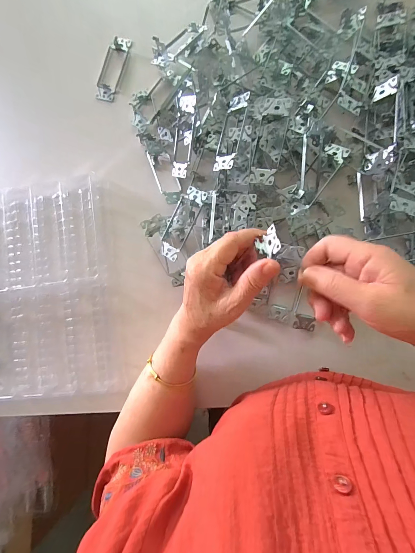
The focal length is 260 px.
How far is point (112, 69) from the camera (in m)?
0.426
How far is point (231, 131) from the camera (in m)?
0.359
